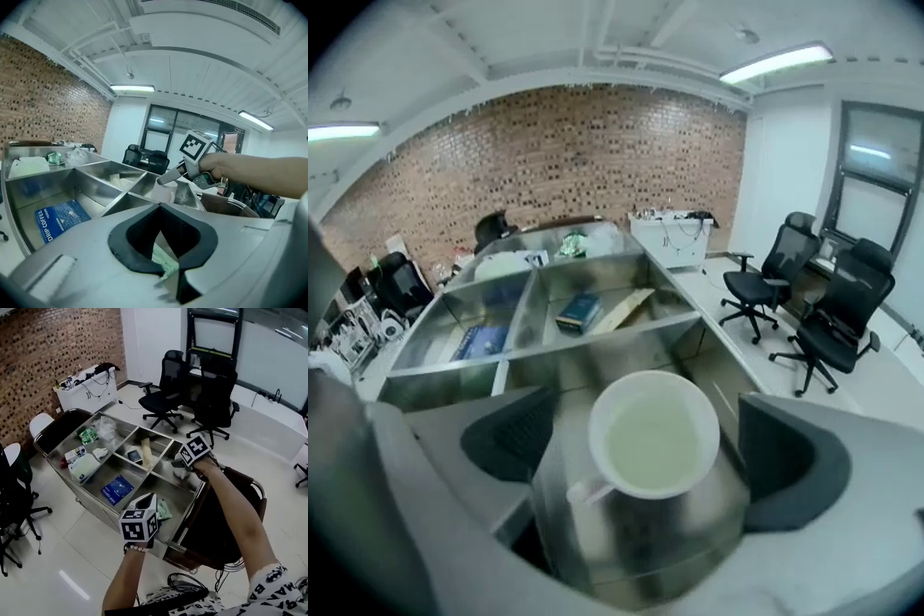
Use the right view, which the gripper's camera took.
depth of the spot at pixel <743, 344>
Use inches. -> 54.6 inches
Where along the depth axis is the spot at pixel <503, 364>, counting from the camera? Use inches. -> 6.5 inches
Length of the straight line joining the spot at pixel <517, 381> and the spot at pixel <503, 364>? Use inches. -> 0.9 inches
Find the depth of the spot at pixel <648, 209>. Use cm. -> 227.5 centimeters
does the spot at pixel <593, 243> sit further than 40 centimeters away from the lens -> yes
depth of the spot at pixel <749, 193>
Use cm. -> 199.7 centimeters
